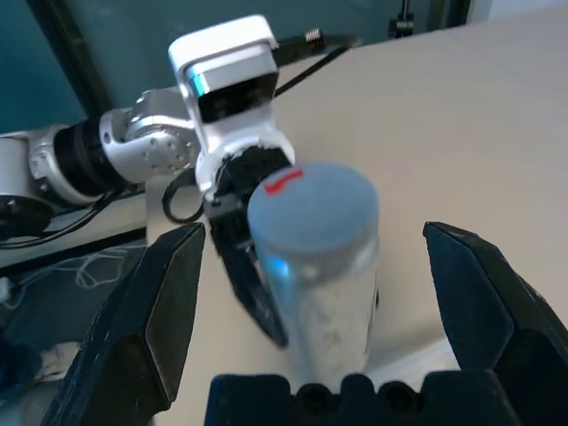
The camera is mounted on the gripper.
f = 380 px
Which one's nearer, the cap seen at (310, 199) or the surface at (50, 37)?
Going with the cap seen at (310, 199).
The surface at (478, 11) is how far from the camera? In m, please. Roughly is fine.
I'd say 1.37 m.
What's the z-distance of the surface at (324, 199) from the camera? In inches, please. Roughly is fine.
Around 6 in.
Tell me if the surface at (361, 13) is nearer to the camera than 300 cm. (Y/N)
Y
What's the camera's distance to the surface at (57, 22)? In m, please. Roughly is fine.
About 1.03 m.
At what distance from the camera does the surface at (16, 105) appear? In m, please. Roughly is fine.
About 1.12 m from the camera.
